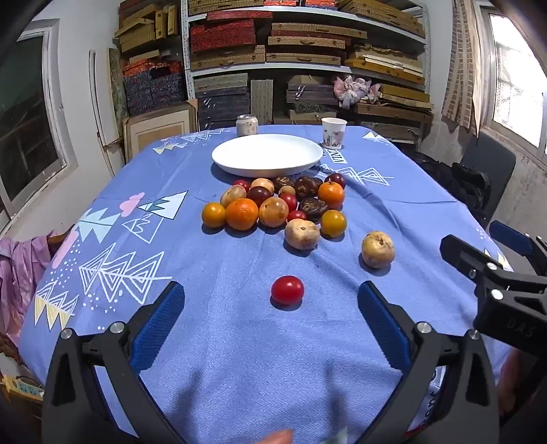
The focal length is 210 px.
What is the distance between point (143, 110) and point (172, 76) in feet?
1.237

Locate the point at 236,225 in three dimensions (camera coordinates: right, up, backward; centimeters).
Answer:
(-4.7, -0.1, -29.0)

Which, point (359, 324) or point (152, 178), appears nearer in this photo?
point (359, 324)

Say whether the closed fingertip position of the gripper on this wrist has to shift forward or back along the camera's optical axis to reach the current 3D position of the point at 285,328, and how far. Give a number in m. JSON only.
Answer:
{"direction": "forward", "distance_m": 0.057}

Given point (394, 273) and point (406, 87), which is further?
point (406, 87)

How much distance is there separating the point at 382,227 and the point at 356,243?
64 millimetres

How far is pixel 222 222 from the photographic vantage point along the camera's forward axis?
0.986 feet

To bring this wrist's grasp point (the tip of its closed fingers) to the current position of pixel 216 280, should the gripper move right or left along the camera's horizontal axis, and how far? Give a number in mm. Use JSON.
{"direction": "left", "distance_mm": 62}

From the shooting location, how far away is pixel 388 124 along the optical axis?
1298 millimetres

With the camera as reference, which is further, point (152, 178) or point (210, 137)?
point (210, 137)

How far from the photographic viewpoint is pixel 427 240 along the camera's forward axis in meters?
0.258

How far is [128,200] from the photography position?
388 millimetres

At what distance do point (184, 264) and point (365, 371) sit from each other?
0.242 meters

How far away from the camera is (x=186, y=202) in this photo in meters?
0.372

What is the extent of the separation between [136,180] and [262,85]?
1.237 m

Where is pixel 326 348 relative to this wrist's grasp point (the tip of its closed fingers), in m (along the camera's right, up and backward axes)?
(0.052, -0.079, -0.034)

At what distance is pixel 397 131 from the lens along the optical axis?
4.341 feet

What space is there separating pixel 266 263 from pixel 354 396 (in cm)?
18.3

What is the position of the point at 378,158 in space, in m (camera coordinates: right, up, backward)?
(0.300, 0.184, -0.509)

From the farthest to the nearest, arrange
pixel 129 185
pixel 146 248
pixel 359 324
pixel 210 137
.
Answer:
1. pixel 210 137
2. pixel 129 185
3. pixel 146 248
4. pixel 359 324

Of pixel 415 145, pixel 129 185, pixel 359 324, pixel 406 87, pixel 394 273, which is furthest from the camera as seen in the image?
pixel 415 145

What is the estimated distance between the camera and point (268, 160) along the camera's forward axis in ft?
1.601

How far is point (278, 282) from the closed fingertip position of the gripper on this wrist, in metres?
0.080

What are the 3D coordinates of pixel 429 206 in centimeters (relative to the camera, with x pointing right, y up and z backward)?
(31.8, 3.7, -33.1)

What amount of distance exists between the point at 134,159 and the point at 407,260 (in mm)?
781

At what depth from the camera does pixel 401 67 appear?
3.367ft

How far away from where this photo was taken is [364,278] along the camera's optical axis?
0.230 meters
